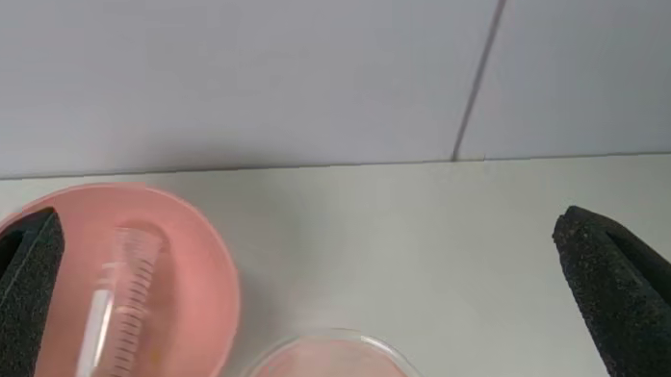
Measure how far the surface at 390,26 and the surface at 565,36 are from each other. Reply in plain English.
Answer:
Roughly 9.8 centimetres.
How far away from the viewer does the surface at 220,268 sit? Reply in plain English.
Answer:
Close to 31.5 centimetres.
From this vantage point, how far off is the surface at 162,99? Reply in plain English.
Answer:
Close to 37.7 centimetres.
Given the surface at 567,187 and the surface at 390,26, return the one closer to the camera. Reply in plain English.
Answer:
The surface at 390,26.
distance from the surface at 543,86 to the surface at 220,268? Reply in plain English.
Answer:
Around 22.3 centimetres.
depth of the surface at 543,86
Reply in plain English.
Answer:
39.4 centimetres or so.
